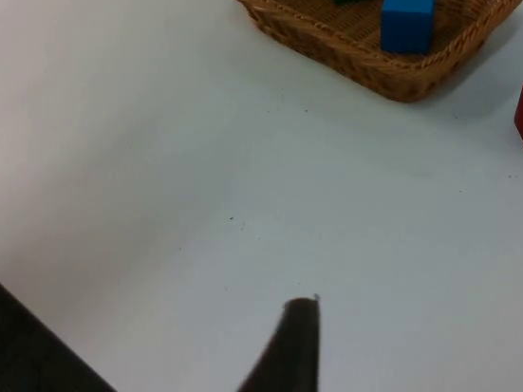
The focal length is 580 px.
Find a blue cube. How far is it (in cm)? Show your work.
Location: (408, 8)
Opposite edges: (382, 16), (433, 20)
Size in pixels = √((433 − 382)² + (20 − 16)²) = 51 px
True size ≈ 5.0 cm
Depth = focal length × true size ÷ size in pixels = 580 × 5.0 ÷ 51 = 56.9 cm
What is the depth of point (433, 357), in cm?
40.3
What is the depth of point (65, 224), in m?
0.509
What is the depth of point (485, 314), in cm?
42.1
